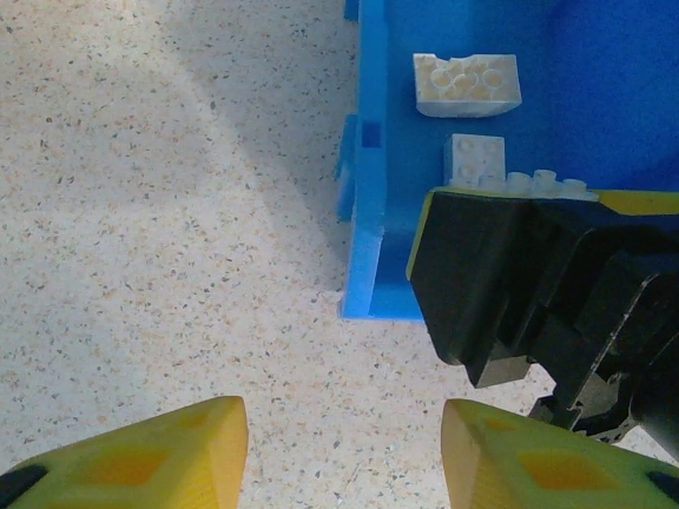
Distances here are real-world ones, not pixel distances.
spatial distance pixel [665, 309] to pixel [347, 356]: 18 cm
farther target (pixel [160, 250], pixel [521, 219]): pixel [160, 250]
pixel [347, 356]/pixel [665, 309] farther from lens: pixel [347, 356]
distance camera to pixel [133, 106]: 28 cm
